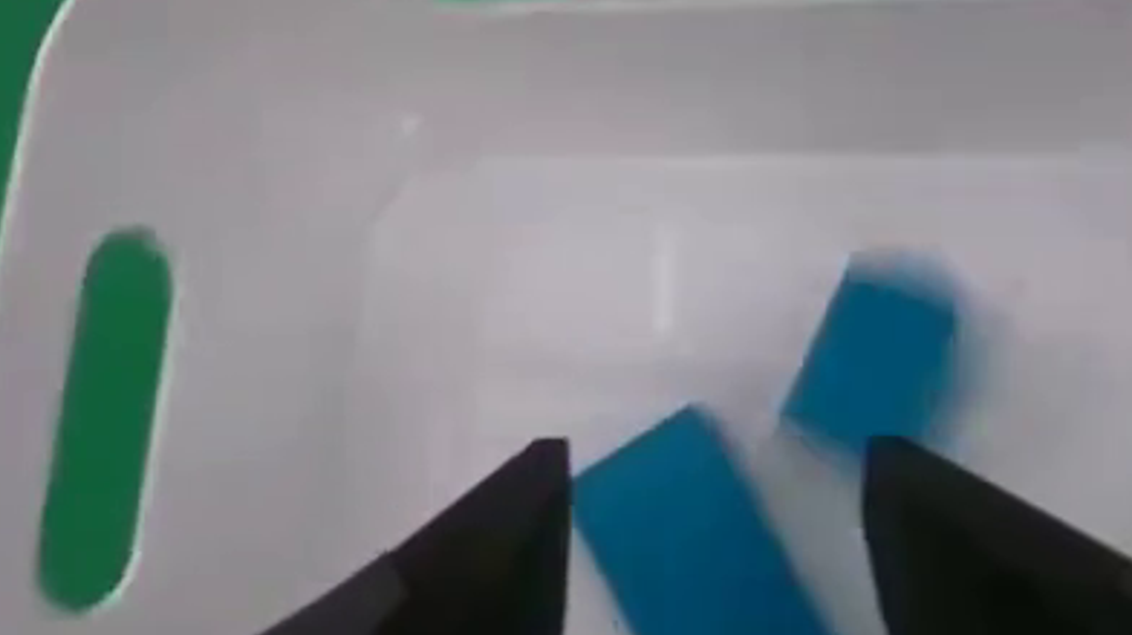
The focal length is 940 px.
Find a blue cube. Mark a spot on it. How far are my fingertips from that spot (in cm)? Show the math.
Where the fingertips would meet: at (715, 474), depth ~ 10.9 cm
Blue cube: at (876, 353), depth ~ 14.8 cm
Forward = object depth - fingertip depth = 14.8 - 10.9 = 3.9 cm
Right of the fingertips ~ 2.9 cm
Down from the fingertips ~ -1.2 cm
Straight-line distance = sqrt(forward**2 + right**2 + down**2) = sqrt(3.9**2 + 2.9**2 + (-1.2)**2) = 5.0 cm
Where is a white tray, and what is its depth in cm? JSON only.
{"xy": [218, 111], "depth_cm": 14.8}
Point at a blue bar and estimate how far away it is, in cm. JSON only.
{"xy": [720, 613], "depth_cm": 15.2}
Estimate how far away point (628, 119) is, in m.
0.169
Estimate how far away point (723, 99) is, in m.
0.157
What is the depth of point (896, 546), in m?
0.094
